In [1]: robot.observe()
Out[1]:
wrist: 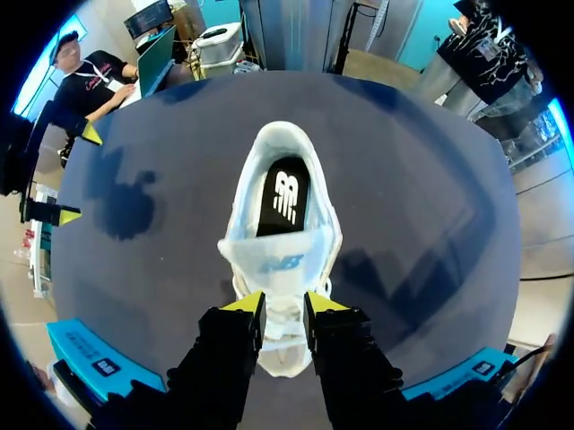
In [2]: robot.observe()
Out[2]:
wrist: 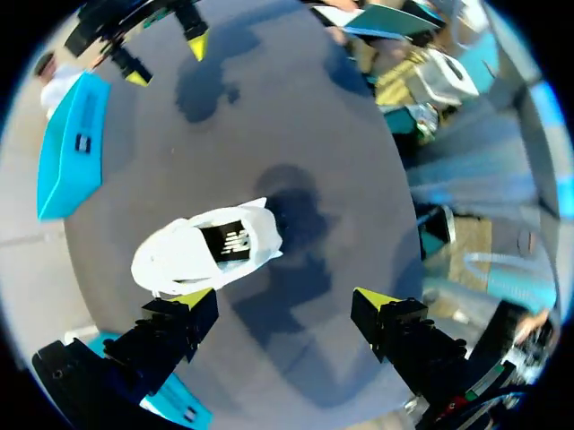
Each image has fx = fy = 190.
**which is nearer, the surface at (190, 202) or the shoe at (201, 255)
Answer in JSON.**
{"answer": "shoe at (201, 255)"}

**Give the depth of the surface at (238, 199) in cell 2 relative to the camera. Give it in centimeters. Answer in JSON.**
{"answer_cm": 29.8}

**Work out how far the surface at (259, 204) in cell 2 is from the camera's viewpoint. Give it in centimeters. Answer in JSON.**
{"answer_cm": 27.5}

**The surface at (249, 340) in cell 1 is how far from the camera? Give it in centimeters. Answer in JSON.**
{"answer_cm": 7.0}

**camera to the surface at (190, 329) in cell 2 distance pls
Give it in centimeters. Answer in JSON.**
{"answer_cm": 6.4}

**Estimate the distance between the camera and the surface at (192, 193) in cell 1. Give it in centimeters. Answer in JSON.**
{"answer_cm": 27.1}

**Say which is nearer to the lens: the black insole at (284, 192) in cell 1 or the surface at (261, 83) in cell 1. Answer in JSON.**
{"answer": "black insole at (284, 192) in cell 1"}

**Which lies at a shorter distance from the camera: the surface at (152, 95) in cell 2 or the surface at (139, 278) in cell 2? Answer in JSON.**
{"answer": "surface at (139, 278) in cell 2"}

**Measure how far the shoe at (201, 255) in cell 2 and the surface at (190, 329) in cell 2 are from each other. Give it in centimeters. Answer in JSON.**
{"answer_cm": 16.1}

